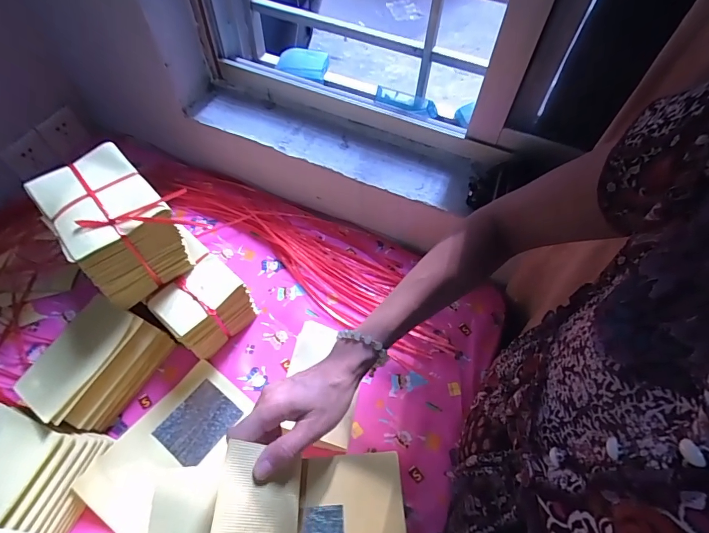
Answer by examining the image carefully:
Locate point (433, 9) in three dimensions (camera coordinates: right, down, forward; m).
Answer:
(0.128, -0.416, 0.646)

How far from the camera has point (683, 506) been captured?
0.193m

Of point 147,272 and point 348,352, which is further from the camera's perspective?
point 147,272

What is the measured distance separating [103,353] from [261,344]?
22.9cm

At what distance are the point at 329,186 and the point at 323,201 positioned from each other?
0.051 metres

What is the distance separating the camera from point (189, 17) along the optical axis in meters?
0.724

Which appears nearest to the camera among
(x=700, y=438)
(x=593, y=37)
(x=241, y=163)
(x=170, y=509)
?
(x=700, y=438)

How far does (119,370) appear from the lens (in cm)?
58.0

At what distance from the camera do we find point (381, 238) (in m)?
0.782

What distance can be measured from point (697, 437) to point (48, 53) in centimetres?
105.4

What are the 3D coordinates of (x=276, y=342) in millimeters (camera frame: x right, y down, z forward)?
(-133, 130, 680)

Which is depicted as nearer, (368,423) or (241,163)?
(368,423)

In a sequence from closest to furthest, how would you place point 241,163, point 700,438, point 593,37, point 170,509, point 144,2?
1. point 700,438
2. point 170,509
3. point 593,37
4. point 144,2
5. point 241,163

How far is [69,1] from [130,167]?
0.389 metres

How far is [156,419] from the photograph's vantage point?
0.601 meters

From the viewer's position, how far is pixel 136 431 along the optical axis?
0.585 metres

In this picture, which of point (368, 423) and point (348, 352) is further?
point (368, 423)

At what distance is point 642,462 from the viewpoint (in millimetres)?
221

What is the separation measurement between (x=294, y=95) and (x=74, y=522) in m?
0.753

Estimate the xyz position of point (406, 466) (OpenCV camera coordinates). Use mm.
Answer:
(76, 291, 582)

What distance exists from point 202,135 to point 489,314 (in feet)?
2.169

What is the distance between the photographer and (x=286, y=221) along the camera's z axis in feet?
2.604

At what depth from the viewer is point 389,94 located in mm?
802
